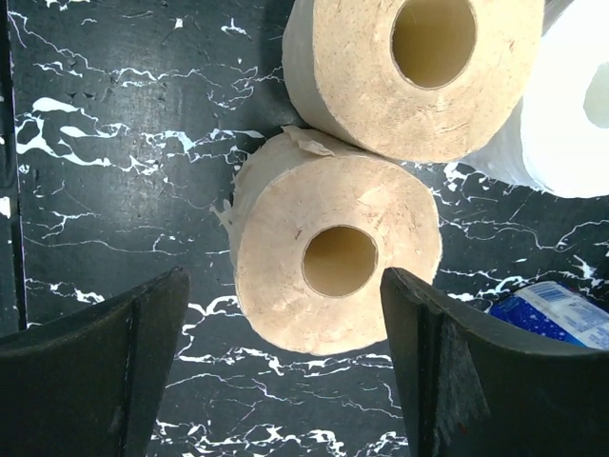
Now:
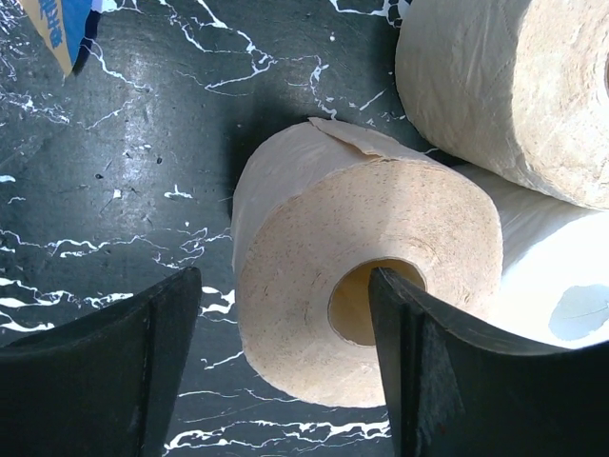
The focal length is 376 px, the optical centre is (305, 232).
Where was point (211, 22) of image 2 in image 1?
out of view
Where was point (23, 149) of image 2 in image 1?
out of view
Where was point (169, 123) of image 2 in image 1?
out of view
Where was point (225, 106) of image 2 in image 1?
out of view
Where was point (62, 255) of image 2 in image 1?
[124, 84]
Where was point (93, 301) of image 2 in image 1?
[148, 137]
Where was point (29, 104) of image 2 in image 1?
out of view
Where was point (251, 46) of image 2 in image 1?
out of view
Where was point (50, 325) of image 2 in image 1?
[106, 160]
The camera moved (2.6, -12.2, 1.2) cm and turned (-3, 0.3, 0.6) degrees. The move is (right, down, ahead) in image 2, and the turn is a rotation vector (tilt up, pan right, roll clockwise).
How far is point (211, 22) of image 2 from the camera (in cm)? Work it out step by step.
In image 1: out of view, so can't triangulate
Depth ≈ 19.2 cm
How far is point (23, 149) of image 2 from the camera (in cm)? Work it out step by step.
In image 1: out of view, so can't triangulate
Depth ≈ 19.9 cm
